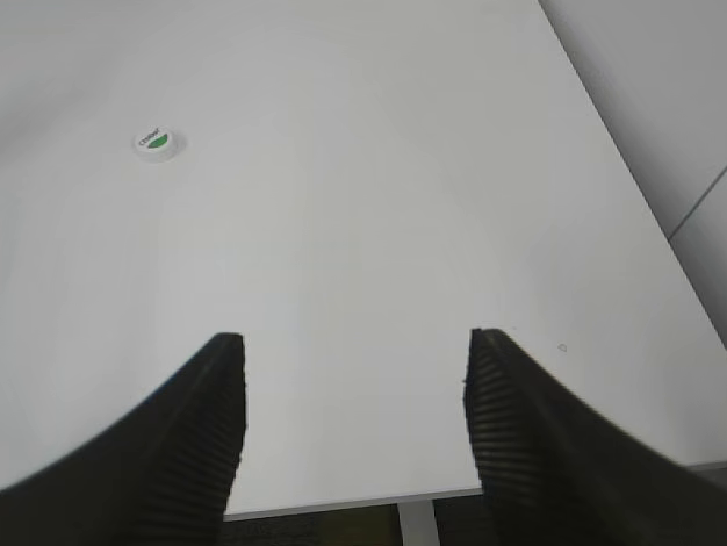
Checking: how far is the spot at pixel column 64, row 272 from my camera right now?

385 millimeters

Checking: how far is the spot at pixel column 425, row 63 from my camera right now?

535 millimeters

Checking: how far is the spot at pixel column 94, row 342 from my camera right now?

356 millimeters

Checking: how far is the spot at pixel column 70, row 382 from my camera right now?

341 millimeters

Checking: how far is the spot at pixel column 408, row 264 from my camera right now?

404 millimeters

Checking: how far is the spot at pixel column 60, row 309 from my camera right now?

368 millimeters

